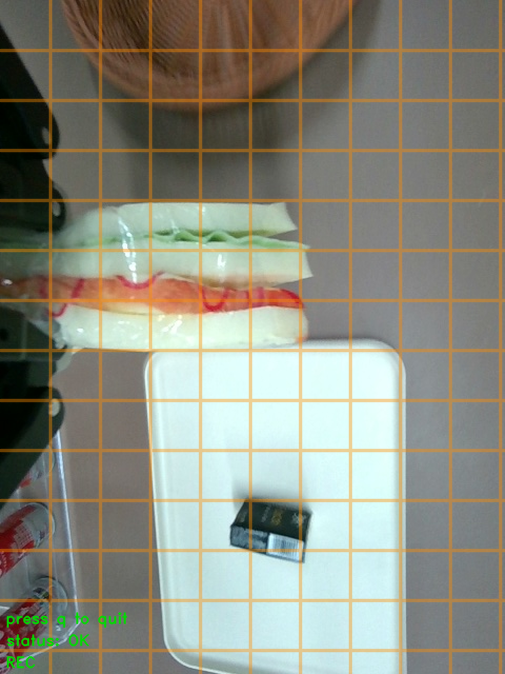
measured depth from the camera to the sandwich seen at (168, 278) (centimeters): 10.3
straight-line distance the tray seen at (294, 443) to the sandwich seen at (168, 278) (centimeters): 34.0
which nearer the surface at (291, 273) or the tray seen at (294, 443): surface at (291, 273)
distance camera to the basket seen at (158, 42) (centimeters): 38.9
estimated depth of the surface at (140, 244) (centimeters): 10.3
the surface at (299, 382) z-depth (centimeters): 40.6
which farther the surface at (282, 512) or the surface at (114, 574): surface at (114, 574)
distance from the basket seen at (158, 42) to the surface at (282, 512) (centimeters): 47.5
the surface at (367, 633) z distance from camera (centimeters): 41.4
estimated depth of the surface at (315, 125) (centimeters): 37.7
